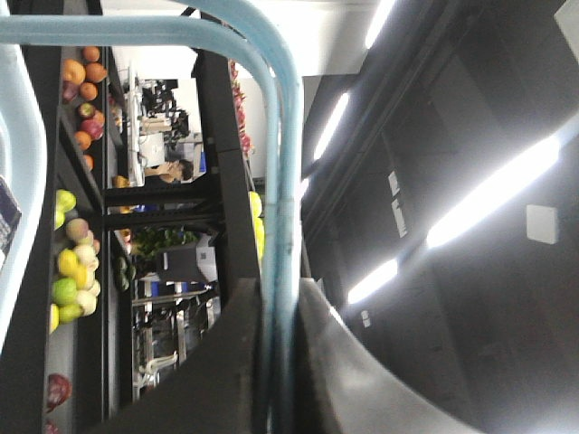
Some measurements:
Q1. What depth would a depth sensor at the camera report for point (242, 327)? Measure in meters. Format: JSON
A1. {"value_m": 0.090}

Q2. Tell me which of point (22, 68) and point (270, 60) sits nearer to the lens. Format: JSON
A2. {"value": "point (270, 60)"}

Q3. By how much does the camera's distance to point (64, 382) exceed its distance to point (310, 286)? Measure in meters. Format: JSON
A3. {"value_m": 1.066}

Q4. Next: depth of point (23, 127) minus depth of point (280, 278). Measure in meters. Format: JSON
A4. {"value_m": 0.121}

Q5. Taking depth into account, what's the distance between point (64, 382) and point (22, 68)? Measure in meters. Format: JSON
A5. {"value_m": 1.180}

